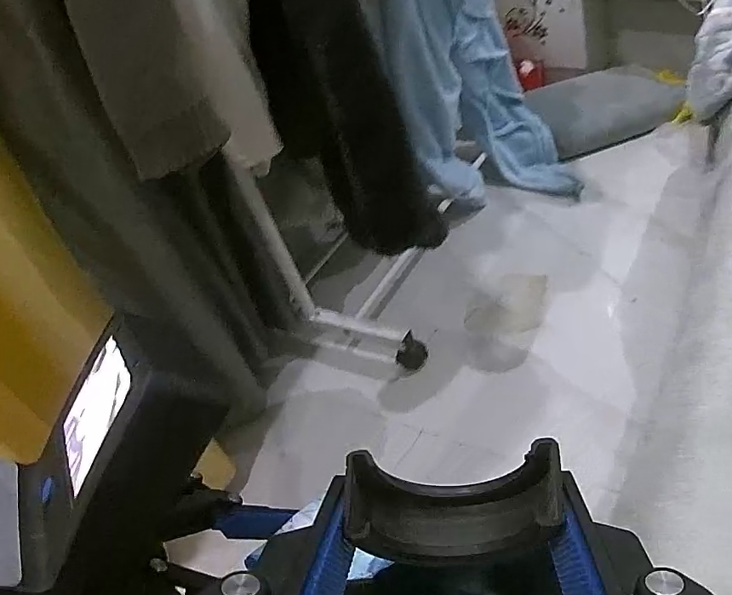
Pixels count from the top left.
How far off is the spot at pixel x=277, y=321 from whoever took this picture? ~93.0cm.
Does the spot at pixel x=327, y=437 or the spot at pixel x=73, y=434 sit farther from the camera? The spot at pixel x=327, y=437.
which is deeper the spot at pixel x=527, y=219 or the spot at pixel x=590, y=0 The spot at pixel x=590, y=0.
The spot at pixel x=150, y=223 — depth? ~63.2cm.
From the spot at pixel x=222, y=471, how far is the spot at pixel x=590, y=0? ~155.2cm.
